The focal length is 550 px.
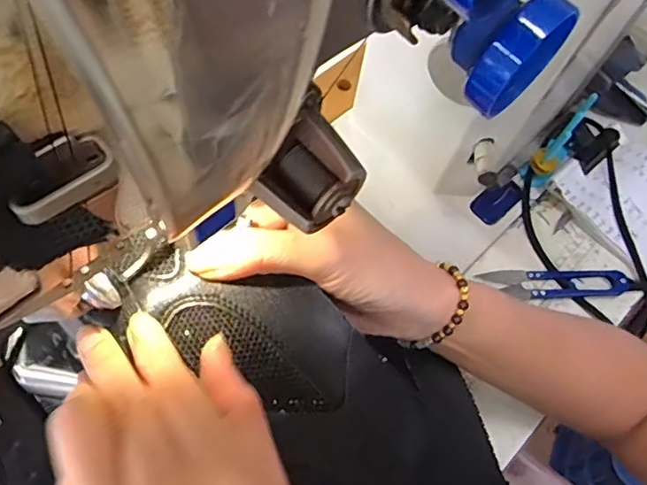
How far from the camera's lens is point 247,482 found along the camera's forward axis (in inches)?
6.39

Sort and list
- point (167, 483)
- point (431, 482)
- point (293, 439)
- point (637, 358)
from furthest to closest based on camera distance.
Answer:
point (637, 358)
point (431, 482)
point (293, 439)
point (167, 483)

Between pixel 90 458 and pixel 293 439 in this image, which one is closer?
pixel 90 458

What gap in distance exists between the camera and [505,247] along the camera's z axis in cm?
47.7

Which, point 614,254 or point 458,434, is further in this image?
point 614,254

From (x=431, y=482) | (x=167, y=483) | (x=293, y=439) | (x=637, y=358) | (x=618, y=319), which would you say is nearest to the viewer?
(x=167, y=483)

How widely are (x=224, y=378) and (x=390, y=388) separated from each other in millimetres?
134

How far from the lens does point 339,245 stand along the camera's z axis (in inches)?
9.15

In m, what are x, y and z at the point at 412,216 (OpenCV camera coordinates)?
(0.079, -0.023, 0.484)

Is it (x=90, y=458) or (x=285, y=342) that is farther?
(x=285, y=342)

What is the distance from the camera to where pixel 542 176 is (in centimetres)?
48.7

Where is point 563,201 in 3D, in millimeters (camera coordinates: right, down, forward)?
(214, -37, 483)

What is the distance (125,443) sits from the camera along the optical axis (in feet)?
0.55

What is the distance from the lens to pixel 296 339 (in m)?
0.23

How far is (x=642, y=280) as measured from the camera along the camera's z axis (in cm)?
45.0

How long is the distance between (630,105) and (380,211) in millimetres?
311

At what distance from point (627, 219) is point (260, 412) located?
40.3 cm

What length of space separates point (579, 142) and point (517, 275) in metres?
0.15

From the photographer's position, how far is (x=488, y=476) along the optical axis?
31.3 centimetres

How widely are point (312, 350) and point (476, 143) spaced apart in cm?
25.1

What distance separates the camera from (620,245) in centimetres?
46.1

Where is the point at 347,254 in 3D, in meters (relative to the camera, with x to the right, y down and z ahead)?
(0.010, 0.005, 0.233)

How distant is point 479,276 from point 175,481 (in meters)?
0.34
